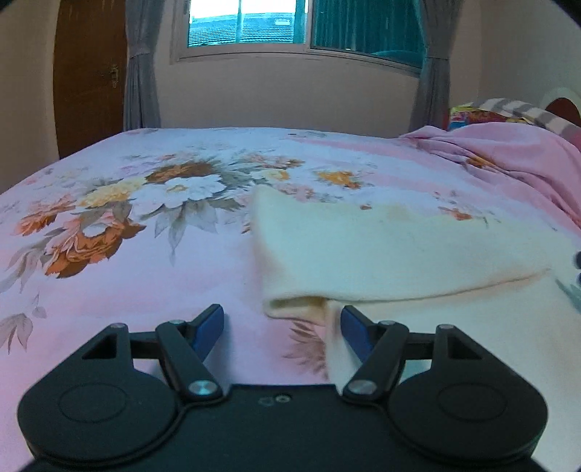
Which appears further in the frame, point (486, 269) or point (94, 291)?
point (486, 269)

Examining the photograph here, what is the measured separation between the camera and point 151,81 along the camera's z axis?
4.346 feet

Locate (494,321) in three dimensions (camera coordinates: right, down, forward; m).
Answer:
(0.163, 0.058, 0.156)

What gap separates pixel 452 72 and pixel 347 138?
1307mm

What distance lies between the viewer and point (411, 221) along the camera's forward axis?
0.292 m

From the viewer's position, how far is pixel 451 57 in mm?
1180

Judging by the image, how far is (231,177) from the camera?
39.1 centimetres

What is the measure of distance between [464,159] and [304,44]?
1.253 meters

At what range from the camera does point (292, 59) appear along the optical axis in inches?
51.88

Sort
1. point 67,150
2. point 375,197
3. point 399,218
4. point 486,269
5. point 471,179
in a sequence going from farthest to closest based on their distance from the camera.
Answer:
point 67,150
point 471,179
point 375,197
point 399,218
point 486,269

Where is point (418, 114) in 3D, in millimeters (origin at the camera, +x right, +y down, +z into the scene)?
(821, -805, 1374)

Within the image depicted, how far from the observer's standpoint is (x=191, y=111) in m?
1.480

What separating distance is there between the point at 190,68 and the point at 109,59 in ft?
2.144

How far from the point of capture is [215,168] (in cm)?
43.2

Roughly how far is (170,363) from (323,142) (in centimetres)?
68.4

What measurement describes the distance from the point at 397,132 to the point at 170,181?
5.074 feet

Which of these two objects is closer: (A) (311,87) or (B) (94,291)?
(B) (94,291)

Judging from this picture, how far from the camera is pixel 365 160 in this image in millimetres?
534

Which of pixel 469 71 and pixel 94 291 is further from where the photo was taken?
pixel 469 71

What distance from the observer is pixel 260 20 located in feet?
4.137

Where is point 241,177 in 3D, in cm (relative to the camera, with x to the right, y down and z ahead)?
(-6.4, -10.3, 39.3)

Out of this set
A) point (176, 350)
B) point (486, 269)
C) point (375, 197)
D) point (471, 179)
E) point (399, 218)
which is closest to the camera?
point (176, 350)

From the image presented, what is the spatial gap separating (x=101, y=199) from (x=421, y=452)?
0.421 metres
